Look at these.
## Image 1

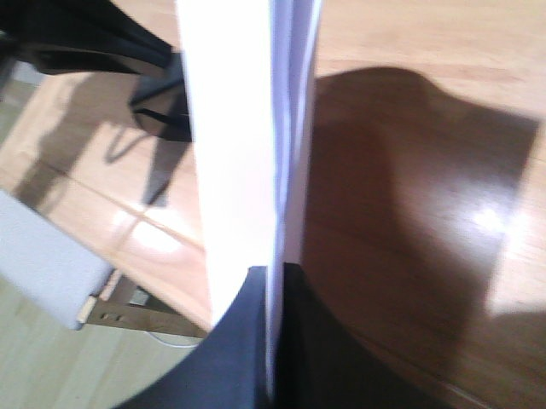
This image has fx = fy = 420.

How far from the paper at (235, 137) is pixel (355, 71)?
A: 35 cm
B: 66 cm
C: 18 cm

C

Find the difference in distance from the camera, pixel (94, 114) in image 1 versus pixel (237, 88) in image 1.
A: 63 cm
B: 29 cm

B

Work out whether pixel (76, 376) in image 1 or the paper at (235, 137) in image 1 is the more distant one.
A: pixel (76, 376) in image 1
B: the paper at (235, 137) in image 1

A

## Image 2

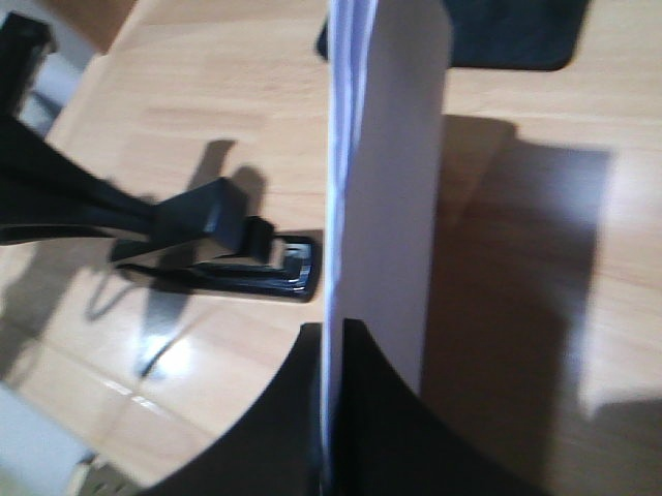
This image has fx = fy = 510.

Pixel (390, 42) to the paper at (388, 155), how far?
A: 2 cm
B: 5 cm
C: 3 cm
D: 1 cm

C

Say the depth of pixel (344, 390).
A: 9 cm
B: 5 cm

A

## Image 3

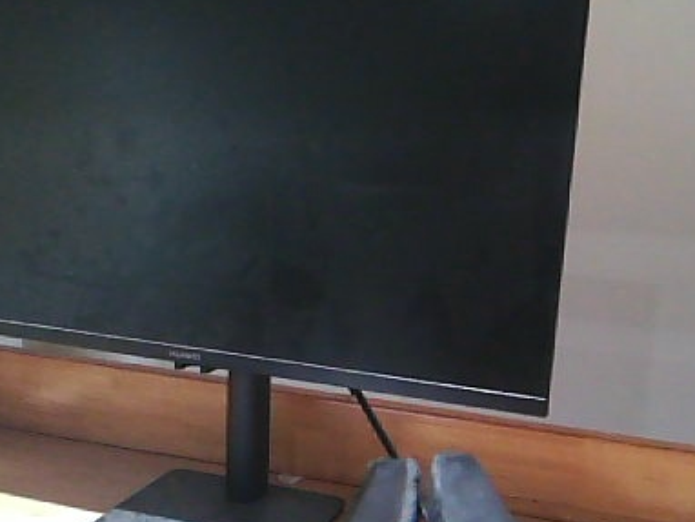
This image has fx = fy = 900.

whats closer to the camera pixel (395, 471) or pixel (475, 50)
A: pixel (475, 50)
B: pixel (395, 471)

B

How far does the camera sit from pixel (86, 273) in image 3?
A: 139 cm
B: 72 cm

B

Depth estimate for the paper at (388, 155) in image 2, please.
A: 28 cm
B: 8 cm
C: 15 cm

C

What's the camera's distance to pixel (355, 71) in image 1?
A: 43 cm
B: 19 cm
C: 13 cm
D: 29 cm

D

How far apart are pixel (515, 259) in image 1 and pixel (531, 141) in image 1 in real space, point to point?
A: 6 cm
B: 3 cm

A

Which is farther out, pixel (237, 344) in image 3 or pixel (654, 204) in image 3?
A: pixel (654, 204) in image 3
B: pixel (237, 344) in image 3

A

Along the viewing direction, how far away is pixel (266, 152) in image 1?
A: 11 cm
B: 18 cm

A

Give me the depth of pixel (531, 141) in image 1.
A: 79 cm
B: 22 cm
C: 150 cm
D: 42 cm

B

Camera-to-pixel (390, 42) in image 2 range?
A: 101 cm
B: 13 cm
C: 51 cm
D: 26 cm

B

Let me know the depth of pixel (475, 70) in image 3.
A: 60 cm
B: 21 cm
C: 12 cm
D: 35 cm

A

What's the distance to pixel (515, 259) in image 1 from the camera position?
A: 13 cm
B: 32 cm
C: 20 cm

C

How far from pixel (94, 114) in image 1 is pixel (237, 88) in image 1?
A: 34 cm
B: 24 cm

A

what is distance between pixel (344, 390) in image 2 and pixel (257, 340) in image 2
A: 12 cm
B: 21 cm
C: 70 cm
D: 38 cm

B

